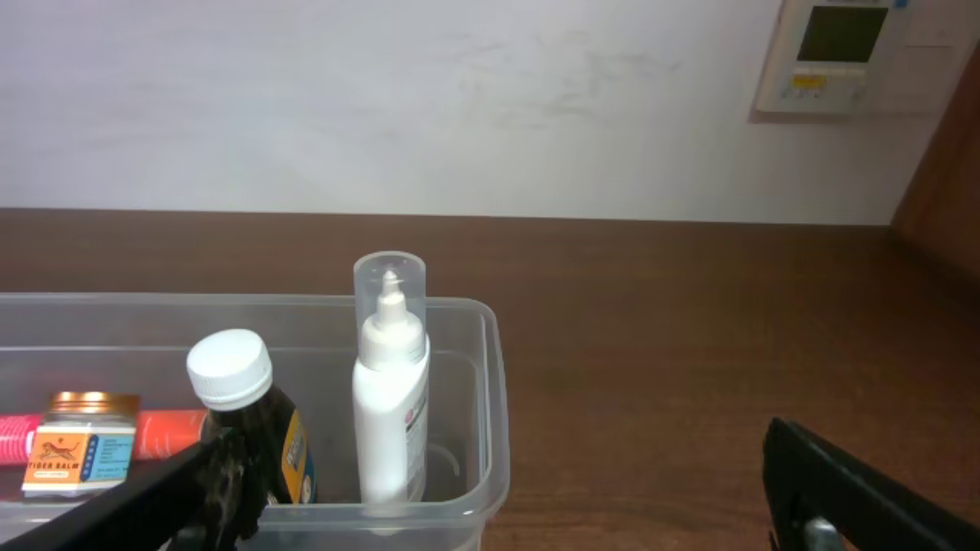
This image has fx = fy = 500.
**Question:** How much further along its pointing direction must the tool tip go to reach the level of the container at (107,343)?
**Answer:** 0.162 m.

**Question:** Is the container at (107,343) left or right of the gripper, and by how much?
**Answer:** 0.213 m to the left.

**Question:** you're the gripper. is the dark bottle at (230,365) less than 0.082 m from your fingertips? Return a boolean.
**Answer:** False

